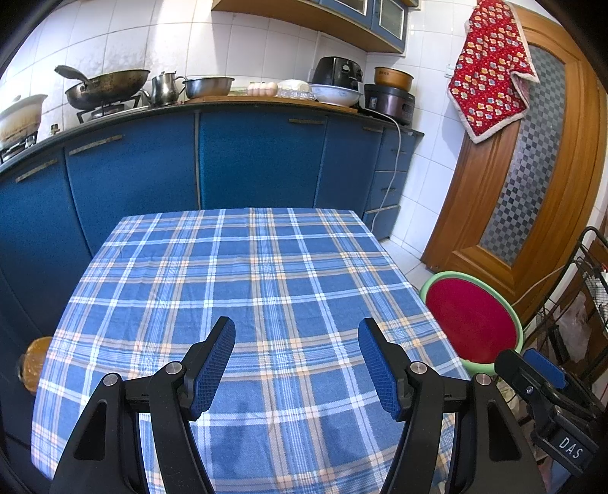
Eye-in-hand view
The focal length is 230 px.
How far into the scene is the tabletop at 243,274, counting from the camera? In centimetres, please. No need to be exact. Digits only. 34
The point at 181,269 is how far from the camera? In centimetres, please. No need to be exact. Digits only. 33
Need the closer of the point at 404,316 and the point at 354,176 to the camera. point at 404,316
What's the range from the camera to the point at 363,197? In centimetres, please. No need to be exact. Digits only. 114
